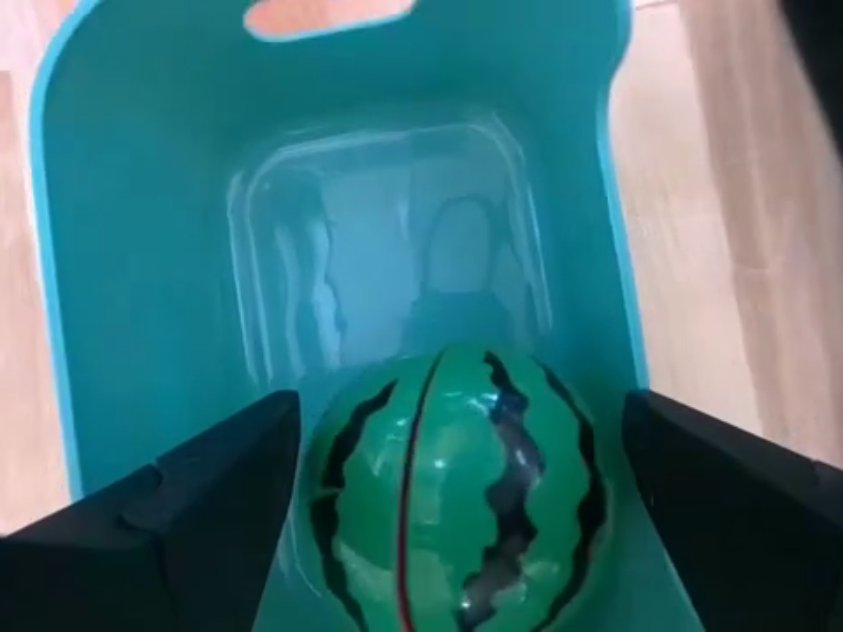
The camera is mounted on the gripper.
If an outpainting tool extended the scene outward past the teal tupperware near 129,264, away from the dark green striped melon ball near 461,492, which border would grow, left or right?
Left

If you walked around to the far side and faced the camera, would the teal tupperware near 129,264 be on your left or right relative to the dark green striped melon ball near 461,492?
Right

